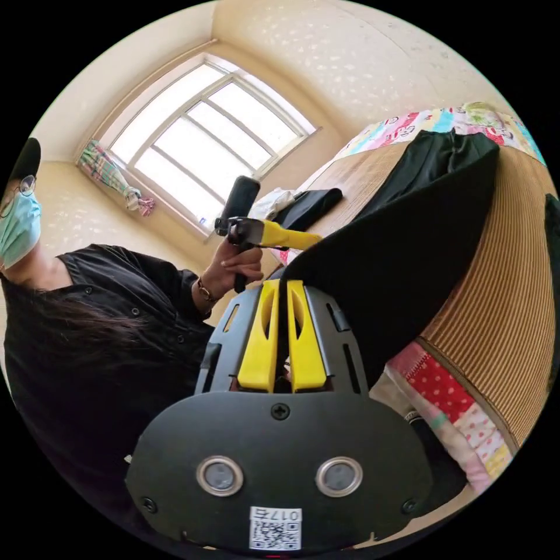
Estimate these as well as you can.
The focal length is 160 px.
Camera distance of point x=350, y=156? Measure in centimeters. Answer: about 96.3 cm
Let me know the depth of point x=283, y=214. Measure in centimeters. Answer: about 92.8 cm
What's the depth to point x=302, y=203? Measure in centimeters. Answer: about 83.5 cm
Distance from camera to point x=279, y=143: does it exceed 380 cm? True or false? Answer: false
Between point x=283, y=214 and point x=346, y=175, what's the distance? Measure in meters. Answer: about 0.462 m
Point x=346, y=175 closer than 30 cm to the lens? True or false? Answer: false
